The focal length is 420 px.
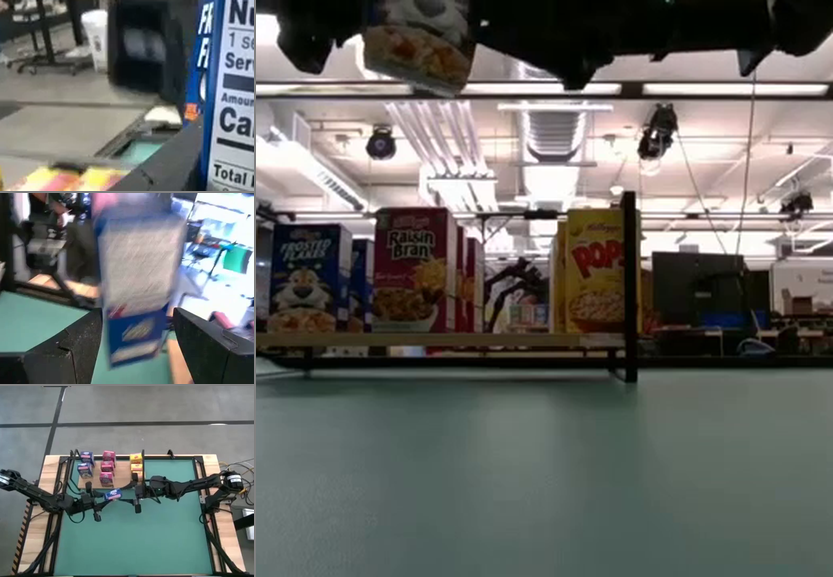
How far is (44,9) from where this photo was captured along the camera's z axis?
4.887m

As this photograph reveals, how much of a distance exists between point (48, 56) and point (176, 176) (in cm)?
496.5

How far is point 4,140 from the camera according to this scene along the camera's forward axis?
328.2cm

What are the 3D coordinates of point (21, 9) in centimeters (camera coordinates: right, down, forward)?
(-119.6, -101.5, 527.3)

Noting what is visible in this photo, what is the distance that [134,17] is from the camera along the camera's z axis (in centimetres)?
23.0

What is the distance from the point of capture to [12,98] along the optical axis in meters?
4.201

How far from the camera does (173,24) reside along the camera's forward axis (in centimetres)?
20.9

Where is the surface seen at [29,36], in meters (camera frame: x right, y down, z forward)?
(-1.258, -0.793, 6.019)

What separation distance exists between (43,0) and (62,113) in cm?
180.7

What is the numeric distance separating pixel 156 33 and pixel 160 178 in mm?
160

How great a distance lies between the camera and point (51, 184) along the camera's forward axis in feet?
1.175

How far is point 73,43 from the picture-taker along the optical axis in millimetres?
5310

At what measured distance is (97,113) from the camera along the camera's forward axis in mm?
3518

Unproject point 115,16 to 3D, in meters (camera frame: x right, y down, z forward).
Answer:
(-0.005, -0.043, 0.235)

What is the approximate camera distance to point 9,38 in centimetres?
598.8
